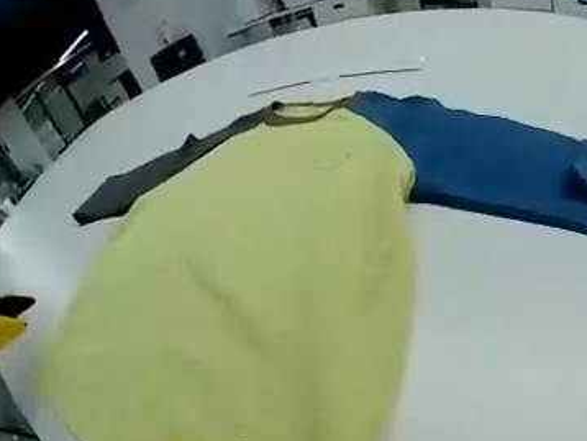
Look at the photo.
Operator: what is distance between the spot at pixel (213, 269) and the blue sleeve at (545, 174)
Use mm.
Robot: around 259 mm
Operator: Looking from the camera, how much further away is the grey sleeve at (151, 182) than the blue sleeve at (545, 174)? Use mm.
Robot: around 243 mm
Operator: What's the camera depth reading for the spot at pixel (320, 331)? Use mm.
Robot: around 178 mm
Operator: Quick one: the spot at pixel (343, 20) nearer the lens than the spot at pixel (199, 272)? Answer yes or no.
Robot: no
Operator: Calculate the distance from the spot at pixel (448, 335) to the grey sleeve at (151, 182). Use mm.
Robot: around 421 mm
